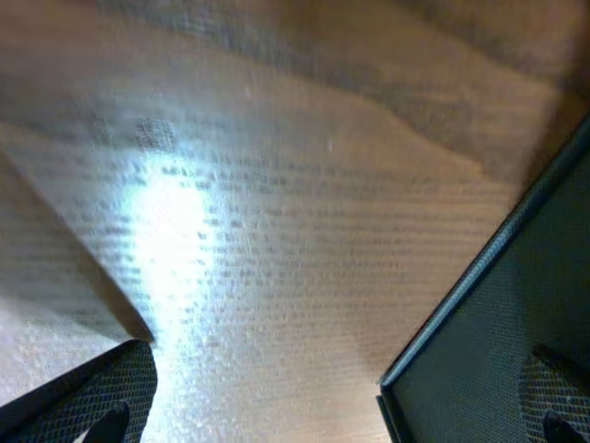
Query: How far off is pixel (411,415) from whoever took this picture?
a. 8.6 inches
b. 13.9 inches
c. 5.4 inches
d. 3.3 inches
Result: c.
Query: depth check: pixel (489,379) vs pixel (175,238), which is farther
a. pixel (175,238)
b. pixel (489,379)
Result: b.
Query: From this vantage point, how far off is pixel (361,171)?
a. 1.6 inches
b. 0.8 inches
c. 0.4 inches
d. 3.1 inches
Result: d.
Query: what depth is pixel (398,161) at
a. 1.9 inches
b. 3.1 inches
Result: b.
